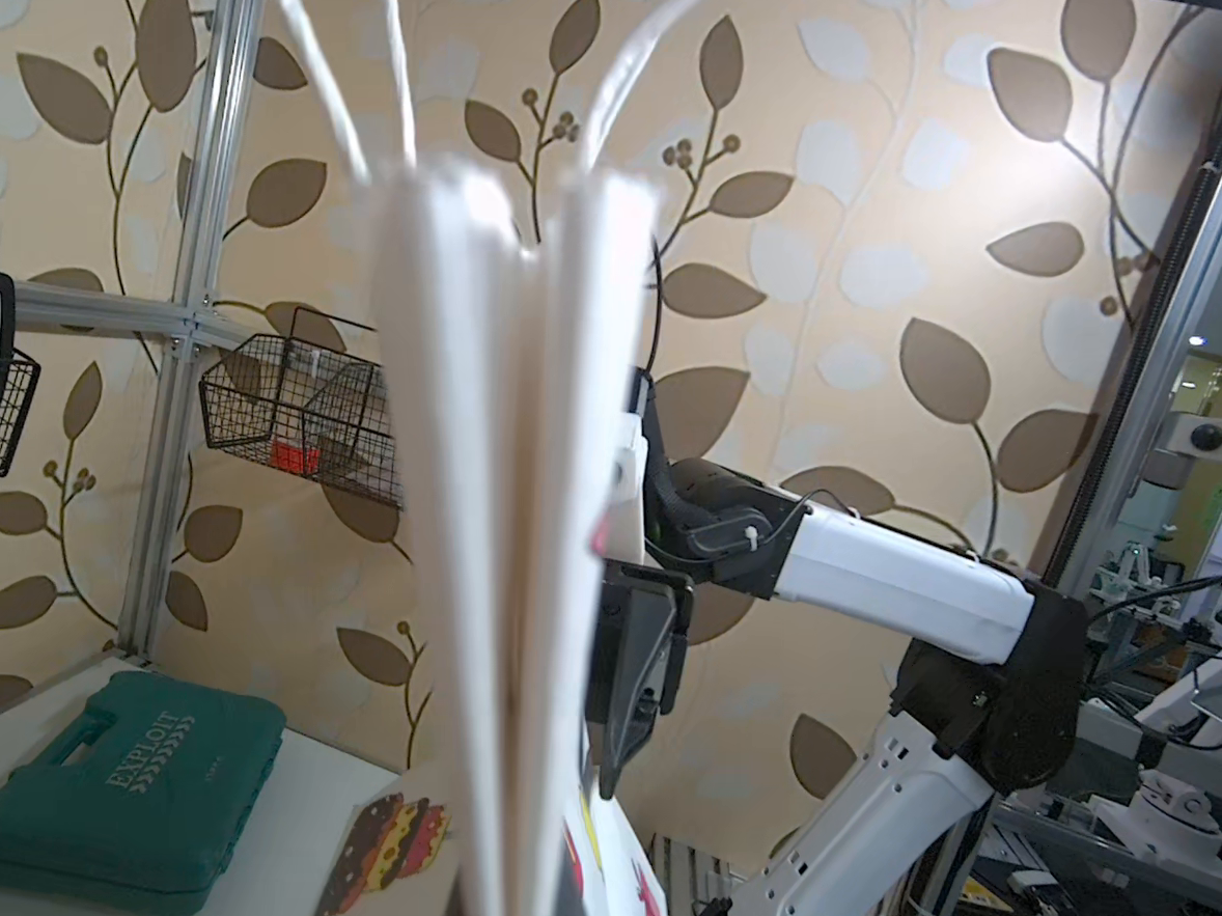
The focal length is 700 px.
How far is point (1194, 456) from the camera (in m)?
0.648
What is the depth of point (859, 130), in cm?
70.9
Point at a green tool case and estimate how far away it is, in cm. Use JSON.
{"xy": [120, 823], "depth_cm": 56.9}
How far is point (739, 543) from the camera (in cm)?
40.7
